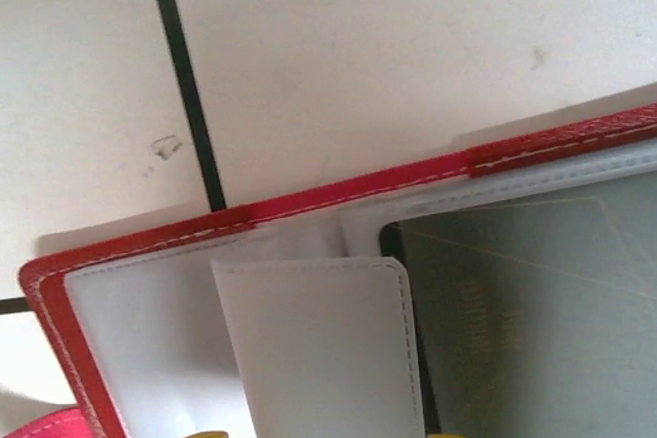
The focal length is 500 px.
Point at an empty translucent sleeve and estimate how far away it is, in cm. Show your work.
Position in the image: (322, 385)
Opposite edges: (254, 427), (421, 408)
Apparent span = √((421 − 254)² + (427 − 408)²) = 168 px
Actual span ≈ 3.2 cm
Depth = focal length × actual span / apparent span = 500 × 3.2 / 168 = 9.5 cm
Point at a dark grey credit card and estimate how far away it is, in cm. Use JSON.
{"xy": [563, 336], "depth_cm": 9.1}
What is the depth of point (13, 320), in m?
0.127
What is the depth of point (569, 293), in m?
0.088
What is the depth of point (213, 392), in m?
0.111
